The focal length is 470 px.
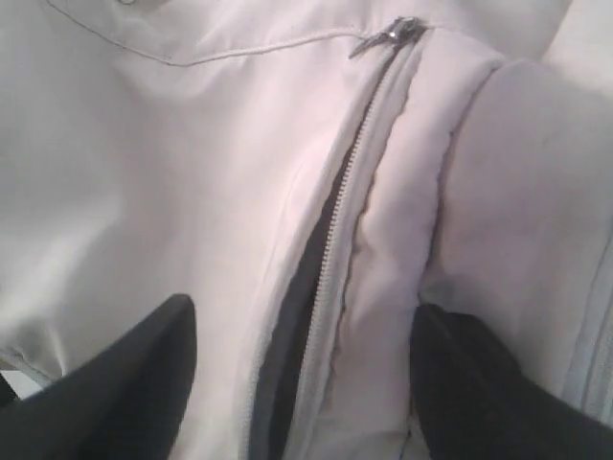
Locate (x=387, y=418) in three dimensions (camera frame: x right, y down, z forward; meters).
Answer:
(0.020, 0.051, 0.116)

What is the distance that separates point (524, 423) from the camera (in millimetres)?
70

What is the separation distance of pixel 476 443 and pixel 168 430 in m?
0.062

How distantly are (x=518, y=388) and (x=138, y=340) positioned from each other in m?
0.069

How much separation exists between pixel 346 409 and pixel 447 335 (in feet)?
0.118

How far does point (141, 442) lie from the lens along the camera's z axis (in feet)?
0.278

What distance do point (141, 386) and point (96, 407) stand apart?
0.58 inches

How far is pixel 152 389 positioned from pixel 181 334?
17 mm

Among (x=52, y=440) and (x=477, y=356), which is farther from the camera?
(x=477, y=356)

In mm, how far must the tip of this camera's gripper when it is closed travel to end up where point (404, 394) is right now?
28

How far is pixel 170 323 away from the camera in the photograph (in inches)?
3.86

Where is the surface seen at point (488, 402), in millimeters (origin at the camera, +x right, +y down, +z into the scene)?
(30, 32, 78)

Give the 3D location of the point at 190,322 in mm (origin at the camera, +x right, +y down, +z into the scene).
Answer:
(-27, 27, 112)

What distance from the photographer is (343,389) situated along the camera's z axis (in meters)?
0.117

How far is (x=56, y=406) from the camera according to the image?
6.9 cm

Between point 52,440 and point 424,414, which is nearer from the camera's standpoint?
point 52,440

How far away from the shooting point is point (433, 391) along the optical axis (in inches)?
4.01

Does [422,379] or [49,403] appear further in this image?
[422,379]

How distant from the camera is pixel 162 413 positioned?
0.096 m

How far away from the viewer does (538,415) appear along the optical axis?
0.237ft

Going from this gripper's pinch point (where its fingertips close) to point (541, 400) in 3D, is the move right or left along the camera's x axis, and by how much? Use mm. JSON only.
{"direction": "right", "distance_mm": 39}

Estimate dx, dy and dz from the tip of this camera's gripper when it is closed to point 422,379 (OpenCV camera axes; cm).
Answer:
(2.7, 0.7, -1.2)

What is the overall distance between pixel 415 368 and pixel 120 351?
0.067 metres

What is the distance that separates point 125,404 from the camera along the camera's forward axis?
7.6cm
